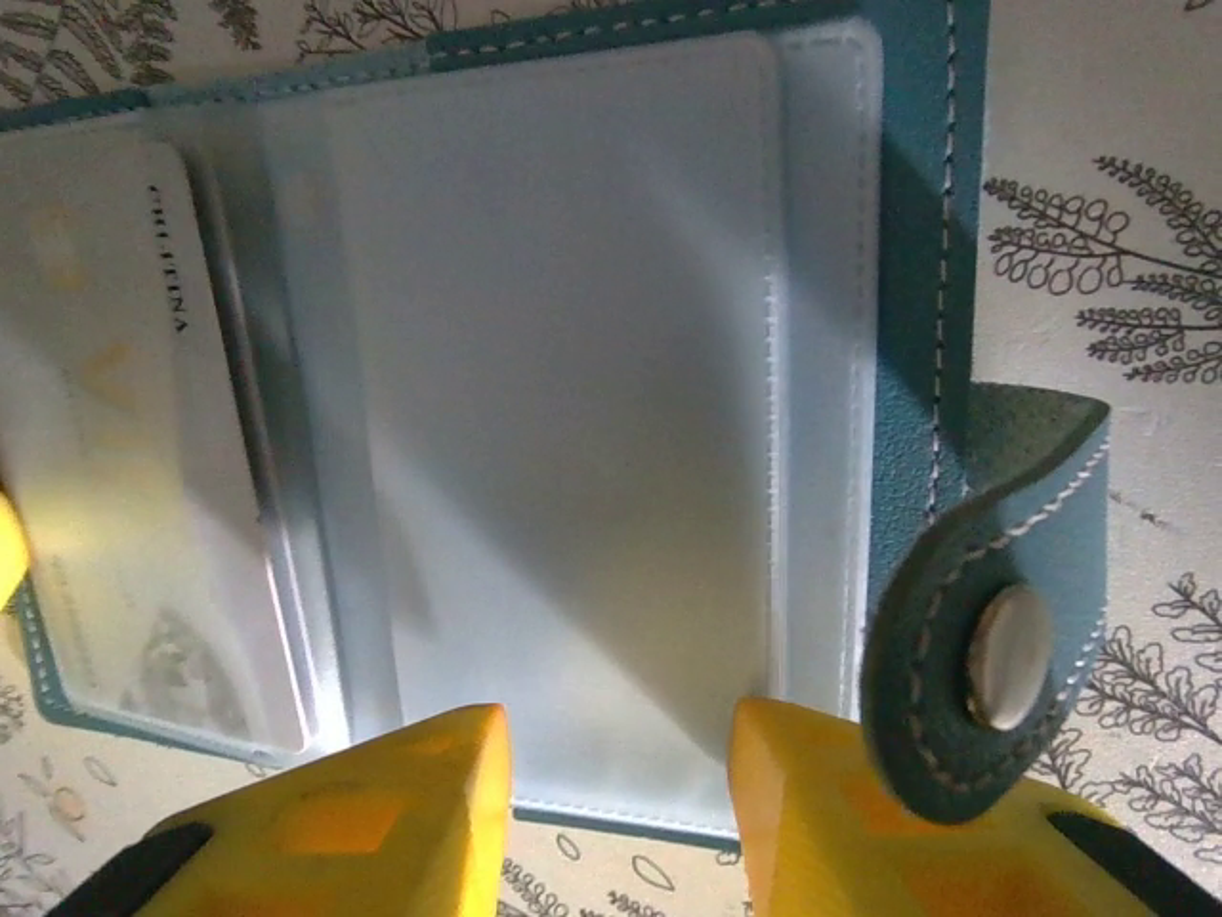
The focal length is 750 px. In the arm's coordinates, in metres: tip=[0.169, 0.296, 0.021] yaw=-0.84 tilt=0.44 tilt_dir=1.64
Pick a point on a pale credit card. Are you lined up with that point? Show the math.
Pale credit card: pixel (125, 469)
Going straight down, the gripper lands at: (633, 730)
Offset right in the image: about -0.076 m
Offset up in the image: about 0.032 m
Image right, in the arm's axes = (cos(yaw), sin(yaw)) = (cos(-0.84), sin(-0.84)) = (0.667, -0.745)
Image up, in the arm's axes = (-sin(yaw), cos(yaw)) = (0.745, 0.667)
Move = offset right * image right + offset up * image up = -0.076 * (0.667, -0.745) + 0.032 * (0.745, 0.667) = (-0.027, 0.078) m
Target = tip + move = (0.169, 0.296) + (-0.027, 0.078) = (0.142, 0.374) m
Length of the move = sqrt((-0.027)^2 + 0.078^2) = 0.083 m
Lined up (within 0.02 m)? 0.083 >= 0.02, so no
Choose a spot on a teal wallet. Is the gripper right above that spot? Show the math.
Teal wallet: pixel (625, 444)
Going straight down, the gripper lands at: (633, 730)
Offset right in the image: about 0.001 m
Offset up in the image: about 0.038 m
Image right, in the arm's axes = (cos(yaw), sin(yaw)) = (cos(-0.84), sin(-0.84)) = (0.667, -0.745)
Image up, in the arm's axes = (-sin(yaw), cos(yaw)) = (0.745, 0.667)
Move = offset right * image right + offset up * image up = 0.001 * (0.667, -0.745) + 0.038 * (0.745, 0.667) = (0.029, 0.025) m
Target = tip + move = (0.169, 0.296) + (0.029, 0.025) = (0.198, 0.321) m
Length of the move = sqrt(0.029^2 + 0.025^2) = 0.038 m
Lined up (within 0.02 m)? 0.038 >= 0.02, so no
